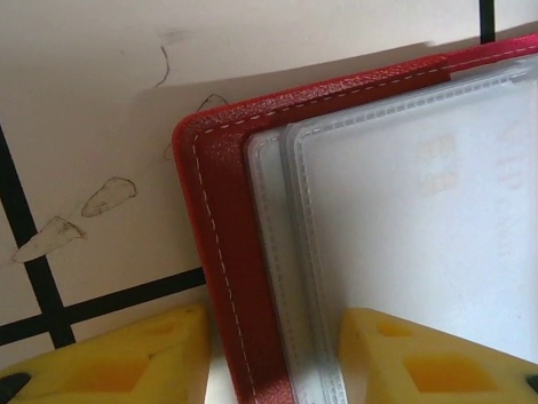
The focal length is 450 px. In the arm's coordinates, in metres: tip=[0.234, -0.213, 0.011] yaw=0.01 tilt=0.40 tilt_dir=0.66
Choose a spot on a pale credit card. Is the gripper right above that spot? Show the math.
Pale credit card: at (443, 218)
Spot straight below the gripper: (275, 327)
Gap right in the image ≈ 0.035 m
Gap up in the image ≈ 0.022 m
Image right, in the arm's axes = (cos(yaw), sin(yaw)) = (cos(0.01), sin(0.01)) = (1.000, 0.010)
Image up, in the arm's axes = (-sin(yaw), cos(yaw)) = (-0.010, 1.000)
Move = gap right × image right + gap up × image up = 0.035 × (1.000, 0.010) + 0.022 × (-0.010, 1.000) = (0.035, 0.022) m
New position = tip + move = (0.234, -0.213) + (0.035, 0.022) = (0.269, -0.191) m
Length of the move = √(0.035² + 0.022²) = 0.041 m
Lined up (within 0.02 m)? 0.041 ≥ 0.02, so no
